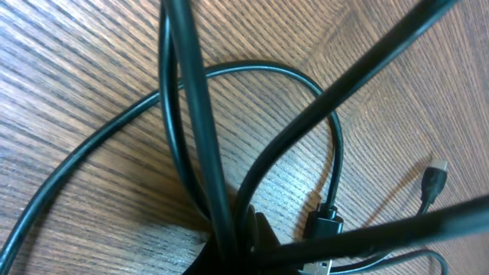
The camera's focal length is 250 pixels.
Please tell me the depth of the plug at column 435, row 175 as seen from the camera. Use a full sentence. The z-distance from the camera to the plug at column 435, row 175 is 15.3 centimetres.
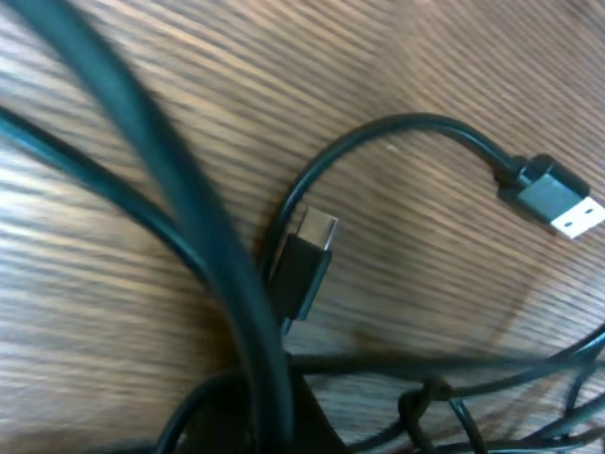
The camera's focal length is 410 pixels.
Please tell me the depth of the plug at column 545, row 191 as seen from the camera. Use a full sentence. The z-distance from the camera to the plug at column 545, row 191 is 11.0 centimetres.
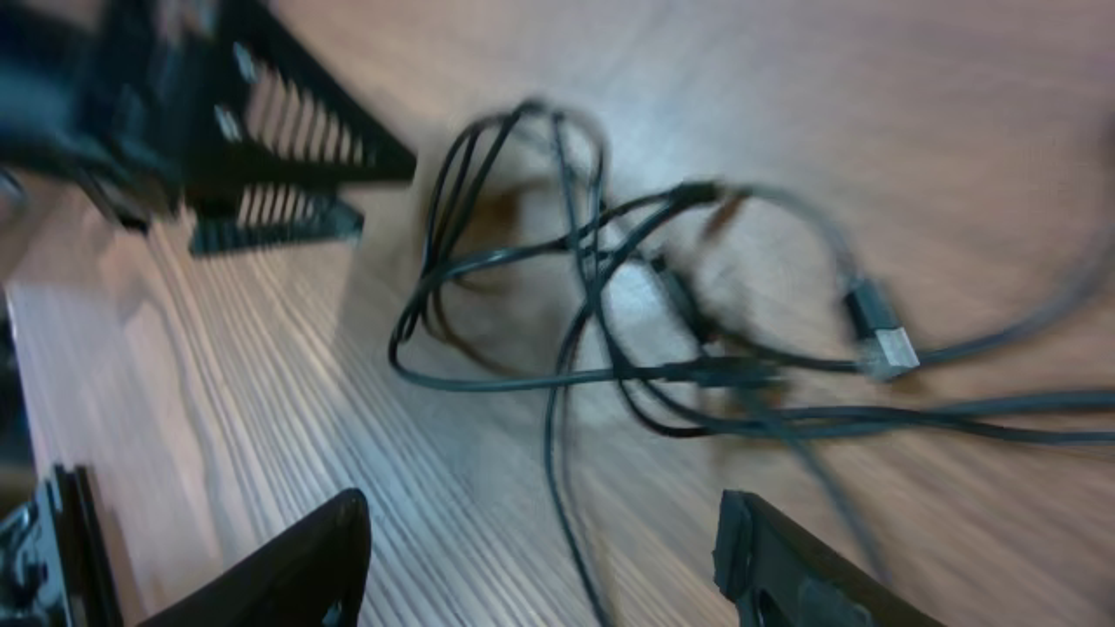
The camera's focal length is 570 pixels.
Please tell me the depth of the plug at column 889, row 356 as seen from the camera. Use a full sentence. The z-distance from the camera to the plug at column 889, row 356 is 16.5 centimetres.
